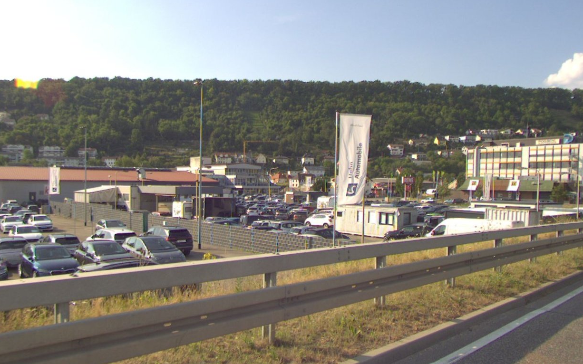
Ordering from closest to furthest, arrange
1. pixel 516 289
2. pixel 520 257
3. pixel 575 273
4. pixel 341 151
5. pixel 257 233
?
pixel 516 289 < pixel 520 257 < pixel 575 273 < pixel 341 151 < pixel 257 233

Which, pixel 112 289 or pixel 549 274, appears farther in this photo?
pixel 112 289

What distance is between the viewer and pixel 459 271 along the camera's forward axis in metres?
6.75

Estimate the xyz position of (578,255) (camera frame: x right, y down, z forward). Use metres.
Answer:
(6.50, 1.64, 11.68)

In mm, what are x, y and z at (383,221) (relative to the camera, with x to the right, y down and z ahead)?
(7972, 3365, 42900)

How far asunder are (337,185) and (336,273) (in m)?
14.1

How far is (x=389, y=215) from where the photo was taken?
1685 inches

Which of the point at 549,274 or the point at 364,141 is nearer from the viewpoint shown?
the point at 549,274

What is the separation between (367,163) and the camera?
22.2 meters

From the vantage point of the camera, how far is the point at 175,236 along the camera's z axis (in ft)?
82.7

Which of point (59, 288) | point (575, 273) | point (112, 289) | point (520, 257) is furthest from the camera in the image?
point (59, 288)

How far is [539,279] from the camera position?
8.24 meters

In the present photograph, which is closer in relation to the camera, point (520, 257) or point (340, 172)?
point (520, 257)

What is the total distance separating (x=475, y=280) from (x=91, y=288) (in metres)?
10.4

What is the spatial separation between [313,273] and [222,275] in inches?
511

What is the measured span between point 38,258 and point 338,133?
539 inches

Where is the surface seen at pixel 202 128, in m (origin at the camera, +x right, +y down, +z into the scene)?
(-5.58, -3.25, 29.20)

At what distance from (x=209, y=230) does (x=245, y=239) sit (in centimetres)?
443

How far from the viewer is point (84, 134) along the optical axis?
47.6 metres

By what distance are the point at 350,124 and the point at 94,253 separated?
1253 centimetres

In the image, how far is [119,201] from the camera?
58.2 metres

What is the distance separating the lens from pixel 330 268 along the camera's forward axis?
25.6 feet

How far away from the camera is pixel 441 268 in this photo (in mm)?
6462
